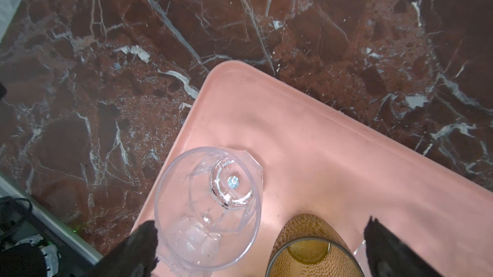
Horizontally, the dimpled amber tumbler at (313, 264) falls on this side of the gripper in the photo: right
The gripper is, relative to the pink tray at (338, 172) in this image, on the left.
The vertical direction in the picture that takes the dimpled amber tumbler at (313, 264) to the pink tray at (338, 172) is up.
